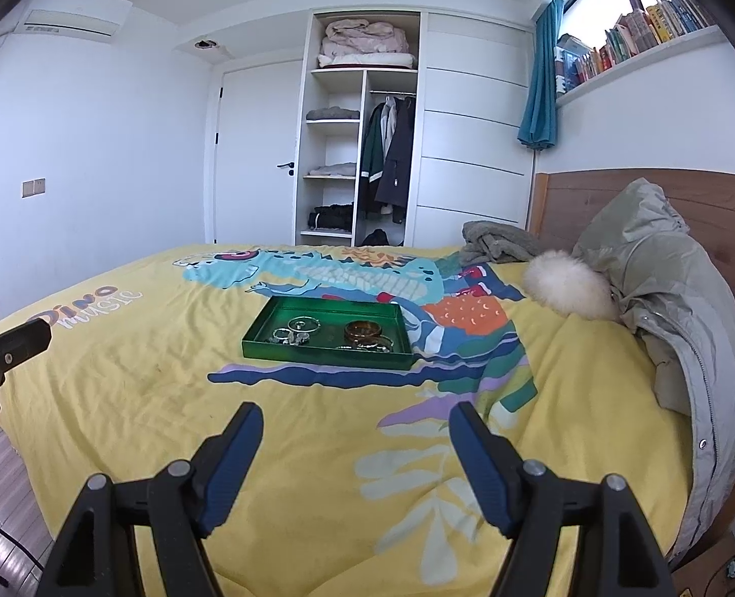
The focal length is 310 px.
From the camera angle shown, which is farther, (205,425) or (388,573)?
(205,425)

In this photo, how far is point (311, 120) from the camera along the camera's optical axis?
5.704 feet

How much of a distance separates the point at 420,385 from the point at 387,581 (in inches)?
12.50

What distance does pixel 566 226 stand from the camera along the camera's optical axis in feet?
3.561

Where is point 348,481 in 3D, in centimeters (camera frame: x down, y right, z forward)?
(20.0, -2.0, 29.7)

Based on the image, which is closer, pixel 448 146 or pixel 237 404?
pixel 237 404

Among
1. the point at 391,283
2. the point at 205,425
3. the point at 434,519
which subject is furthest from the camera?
the point at 391,283

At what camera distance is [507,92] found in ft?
4.665

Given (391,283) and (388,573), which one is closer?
(388,573)

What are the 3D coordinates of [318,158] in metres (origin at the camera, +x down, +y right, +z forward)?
(-1.031, -0.348, 2.098)

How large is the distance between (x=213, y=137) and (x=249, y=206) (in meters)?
0.788

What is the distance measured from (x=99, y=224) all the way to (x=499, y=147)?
2550mm

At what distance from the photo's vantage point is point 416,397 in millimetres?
451

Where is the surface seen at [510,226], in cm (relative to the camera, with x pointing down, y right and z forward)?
(-29.0, 56.5, 111.8)

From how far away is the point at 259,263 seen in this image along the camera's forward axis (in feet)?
3.537

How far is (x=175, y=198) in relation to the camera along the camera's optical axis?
7.039 feet

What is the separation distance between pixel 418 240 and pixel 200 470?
1838 mm

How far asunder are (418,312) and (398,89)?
1.824m

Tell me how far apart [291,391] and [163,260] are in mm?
1050

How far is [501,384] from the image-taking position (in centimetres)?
43.4

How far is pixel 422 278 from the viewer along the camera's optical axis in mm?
1027

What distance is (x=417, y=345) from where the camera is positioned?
1.932ft

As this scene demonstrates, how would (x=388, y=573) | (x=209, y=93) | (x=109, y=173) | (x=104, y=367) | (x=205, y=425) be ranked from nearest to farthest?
(x=388, y=573) → (x=205, y=425) → (x=104, y=367) → (x=109, y=173) → (x=209, y=93)
